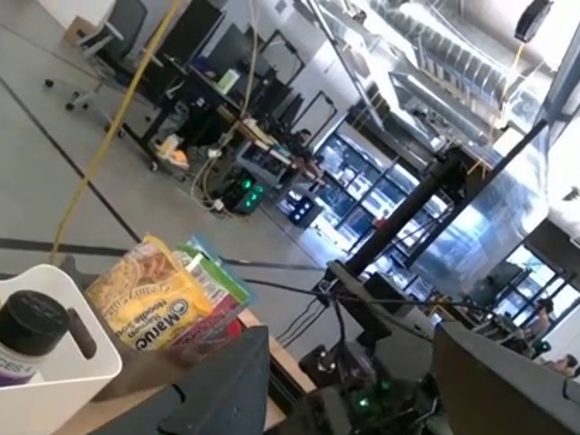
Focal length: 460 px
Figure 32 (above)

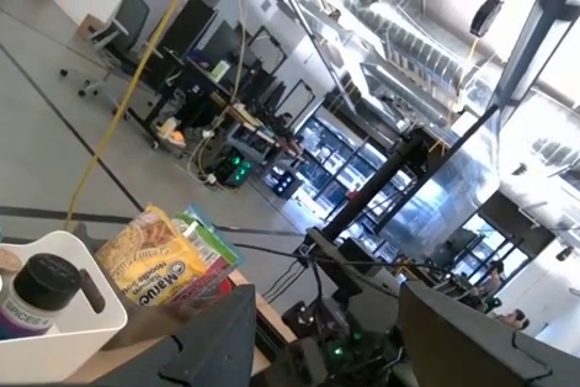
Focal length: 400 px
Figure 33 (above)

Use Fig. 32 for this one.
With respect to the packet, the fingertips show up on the right side of the frame.
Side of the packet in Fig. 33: left.
